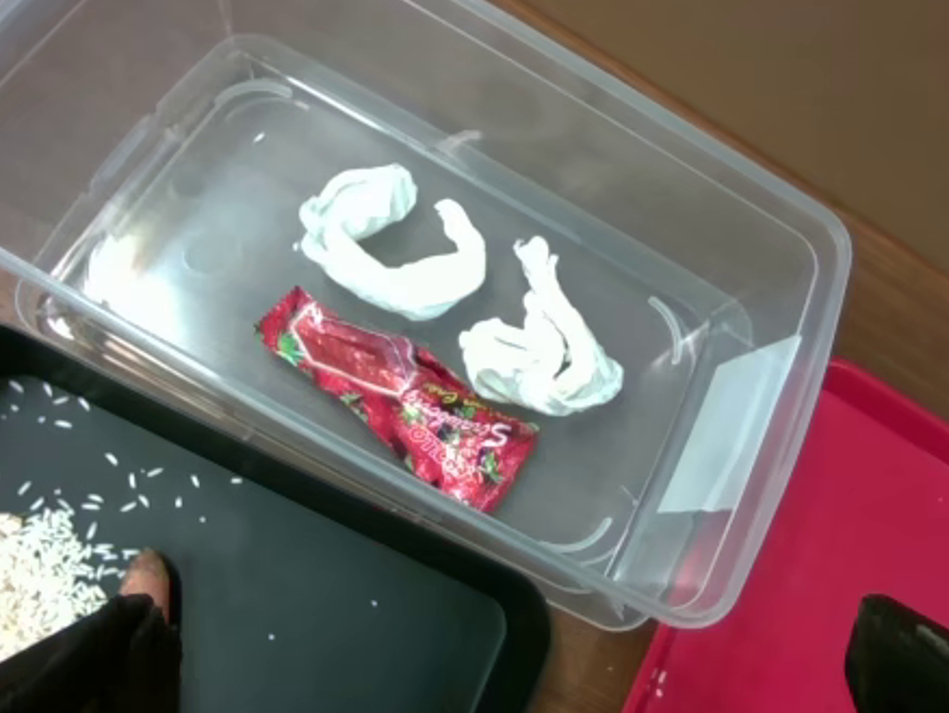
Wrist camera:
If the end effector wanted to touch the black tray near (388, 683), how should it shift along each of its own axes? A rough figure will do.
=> left: 5cm, down: 18cm and forward: 14cm
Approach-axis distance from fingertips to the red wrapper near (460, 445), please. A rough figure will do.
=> roughly 21cm
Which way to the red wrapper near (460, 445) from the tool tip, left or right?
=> left
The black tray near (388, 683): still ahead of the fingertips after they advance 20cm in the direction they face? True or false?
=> false
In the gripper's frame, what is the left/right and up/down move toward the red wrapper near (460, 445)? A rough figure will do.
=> left: 2cm and down: 9cm
